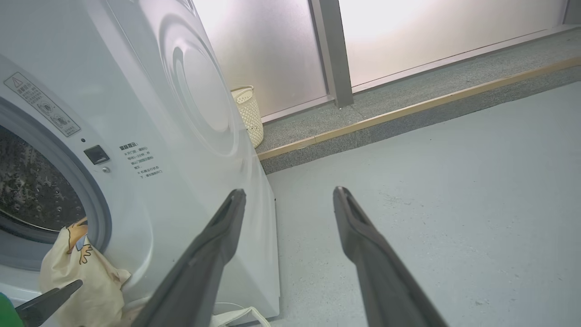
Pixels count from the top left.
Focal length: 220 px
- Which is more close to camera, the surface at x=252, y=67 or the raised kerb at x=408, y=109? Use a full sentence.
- Between the raised kerb at x=408, y=109 and the surface at x=252, y=67, the nearer to the camera turns out to be the raised kerb at x=408, y=109.
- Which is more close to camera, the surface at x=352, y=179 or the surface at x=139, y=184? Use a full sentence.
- Between the surface at x=139, y=184 and the surface at x=352, y=179, the nearer to the camera turns out to be the surface at x=139, y=184.
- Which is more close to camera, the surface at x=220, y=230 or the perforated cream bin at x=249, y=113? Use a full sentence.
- Between the perforated cream bin at x=249, y=113 and the surface at x=220, y=230, the nearer to the camera turns out to be the surface at x=220, y=230.
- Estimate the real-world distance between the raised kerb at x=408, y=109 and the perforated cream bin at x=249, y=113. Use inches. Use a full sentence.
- The distance of the raised kerb at x=408, y=109 from the perforated cream bin at x=249, y=113 is about 27.2 in.
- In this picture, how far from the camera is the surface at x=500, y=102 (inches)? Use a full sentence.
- The surface at x=500, y=102 appears at a camera distance of 38.0 in.
